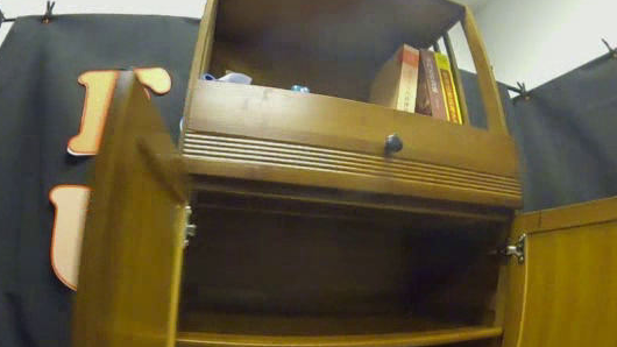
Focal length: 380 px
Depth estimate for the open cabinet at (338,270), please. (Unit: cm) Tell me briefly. From the viewpoint of this photo, the open cabinet at (338,270) is 85 centimeters away.
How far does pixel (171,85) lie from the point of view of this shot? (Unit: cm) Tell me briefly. From the viewpoint of this photo, pixel (171,85) is 106 centimeters away.
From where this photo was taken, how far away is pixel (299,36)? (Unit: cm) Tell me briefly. Relative to the camera, pixel (299,36) sits at a depth of 98 centimeters.
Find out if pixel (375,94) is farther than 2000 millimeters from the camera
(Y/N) N.
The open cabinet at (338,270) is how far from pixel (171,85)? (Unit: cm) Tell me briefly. The straight-line distance between pixel (171,85) and the open cabinet at (338,270) is 78 centimeters.
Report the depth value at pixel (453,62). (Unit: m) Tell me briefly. Along the camera's viewing axis, pixel (453,62) is 0.88 meters out.
